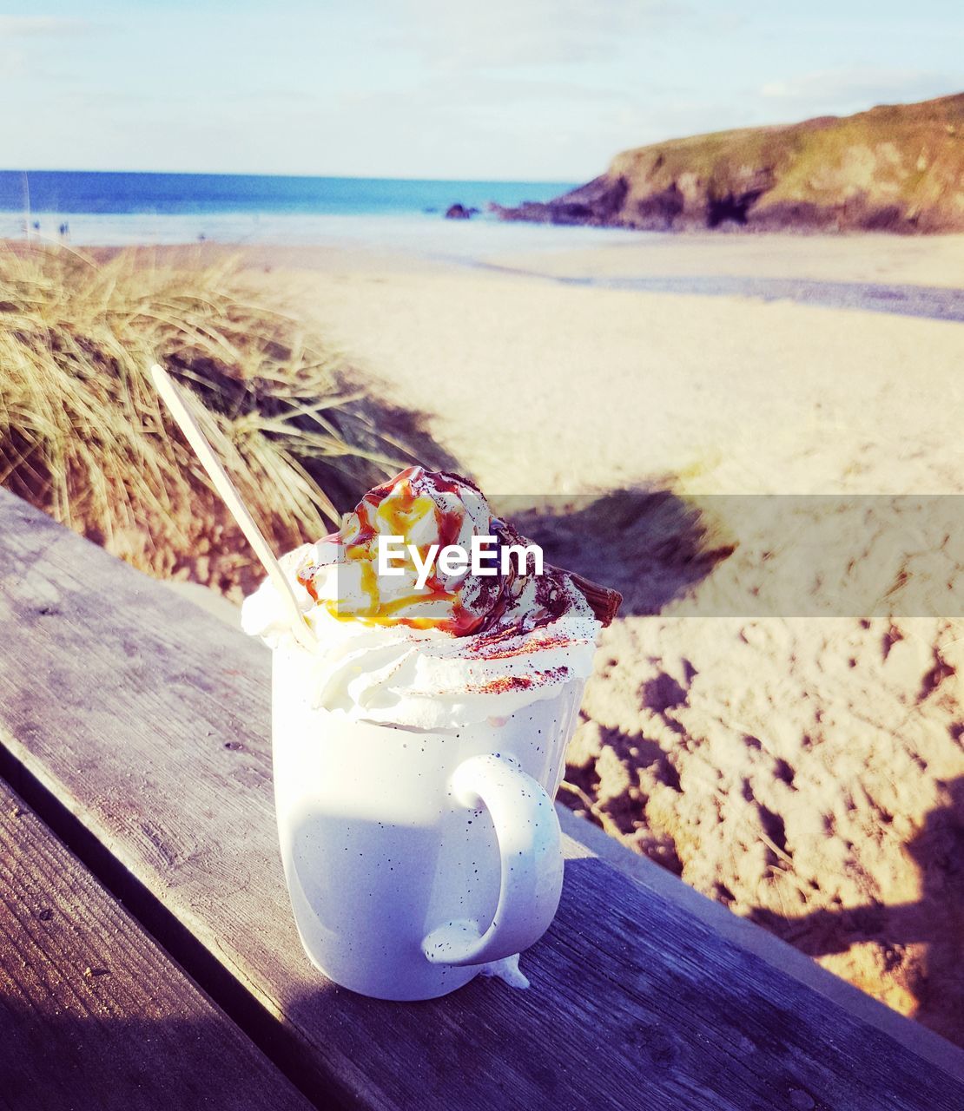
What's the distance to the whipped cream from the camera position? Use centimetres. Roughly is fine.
roughly 38 centimetres
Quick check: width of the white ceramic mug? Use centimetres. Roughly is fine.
roughly 10 centimetres
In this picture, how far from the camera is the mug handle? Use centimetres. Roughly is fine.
roughly 35 centimetres
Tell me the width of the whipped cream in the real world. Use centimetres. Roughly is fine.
roughly 11 centimetres
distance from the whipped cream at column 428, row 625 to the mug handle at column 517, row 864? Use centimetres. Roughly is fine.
roughly 8 centimetres
